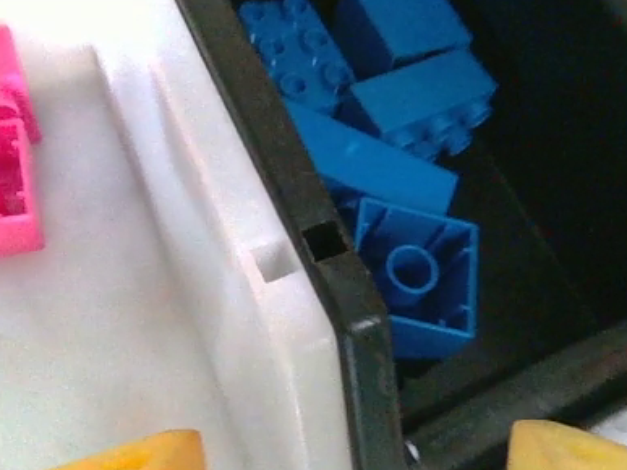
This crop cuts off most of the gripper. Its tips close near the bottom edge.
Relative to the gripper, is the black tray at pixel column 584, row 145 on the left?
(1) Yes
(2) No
(2)
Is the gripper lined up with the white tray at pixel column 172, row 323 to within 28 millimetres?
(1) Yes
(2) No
(2)
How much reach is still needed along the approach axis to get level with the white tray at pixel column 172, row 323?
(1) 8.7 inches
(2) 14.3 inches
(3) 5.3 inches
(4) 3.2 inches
(4)
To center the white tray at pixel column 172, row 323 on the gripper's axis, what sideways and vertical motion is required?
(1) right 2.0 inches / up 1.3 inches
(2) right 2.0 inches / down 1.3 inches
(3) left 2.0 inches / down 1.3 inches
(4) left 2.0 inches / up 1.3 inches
(3)
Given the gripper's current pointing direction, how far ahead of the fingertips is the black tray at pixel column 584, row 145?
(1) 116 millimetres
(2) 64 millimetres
(1)
